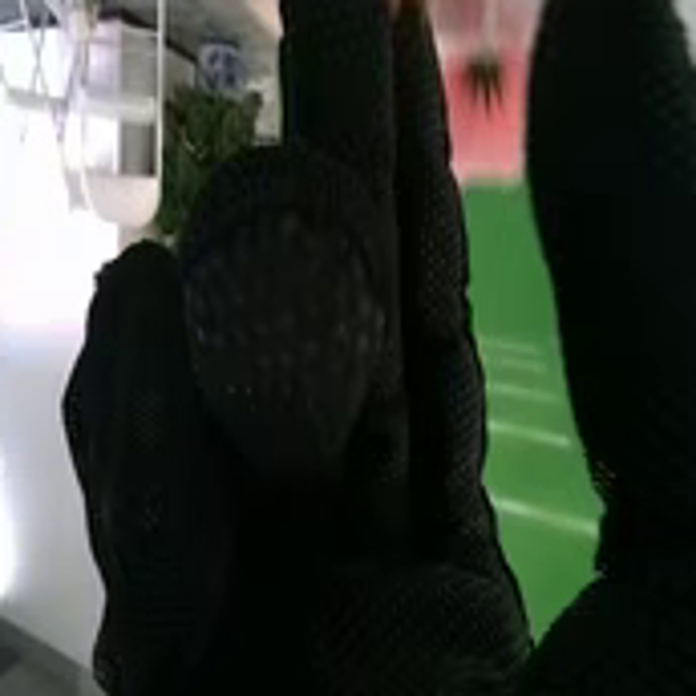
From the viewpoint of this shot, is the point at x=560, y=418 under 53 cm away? No
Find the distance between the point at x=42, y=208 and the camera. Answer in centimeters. Seen from the camera, the point at x=42, y=208 lies at a depth of 265.8 cm.
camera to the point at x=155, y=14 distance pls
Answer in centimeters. The point at x=155, y=14 appears at a camera distance of 253.7 cm.
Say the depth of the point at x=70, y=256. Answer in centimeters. The z-distance from the camera to the point at x=70, y=256 is 263.9 cm.
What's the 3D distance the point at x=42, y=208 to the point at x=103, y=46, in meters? The point at x=103, y=46 lies at a distance from the point at x=42, y=208 of about 0.731 m.
